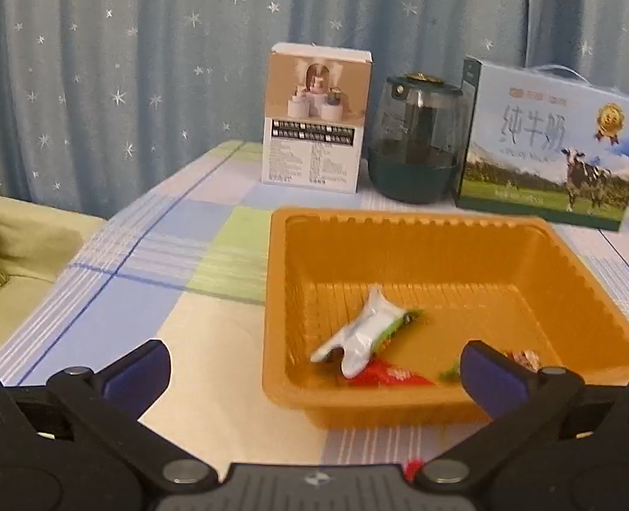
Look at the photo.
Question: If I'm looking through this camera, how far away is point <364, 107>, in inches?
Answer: It's roughly 21.5 inches from the lens.

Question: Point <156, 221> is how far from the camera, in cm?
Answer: Roughly 48.4 centimeters.

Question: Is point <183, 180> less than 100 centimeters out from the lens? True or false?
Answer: true

